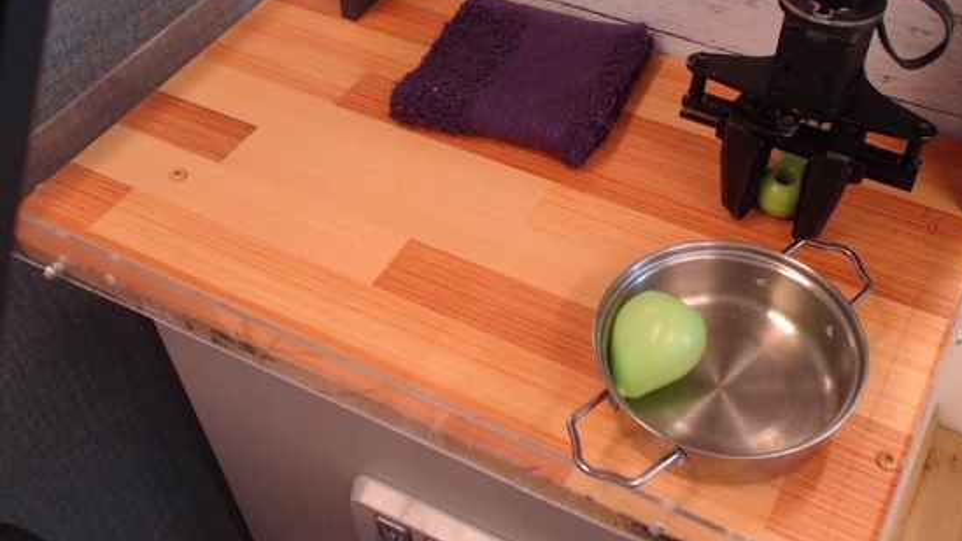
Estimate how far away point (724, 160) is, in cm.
45.7
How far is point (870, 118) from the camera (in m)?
0.422
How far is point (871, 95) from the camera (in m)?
0.434
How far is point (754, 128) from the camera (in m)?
0.443
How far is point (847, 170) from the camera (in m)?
0.429
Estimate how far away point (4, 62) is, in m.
0.149
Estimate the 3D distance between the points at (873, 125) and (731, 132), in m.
0.058
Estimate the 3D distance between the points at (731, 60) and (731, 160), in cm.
4.2
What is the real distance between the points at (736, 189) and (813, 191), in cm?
3.5
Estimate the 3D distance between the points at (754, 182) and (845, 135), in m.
0.054
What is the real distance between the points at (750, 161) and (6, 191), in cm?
33.4
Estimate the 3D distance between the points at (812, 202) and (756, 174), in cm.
3.2
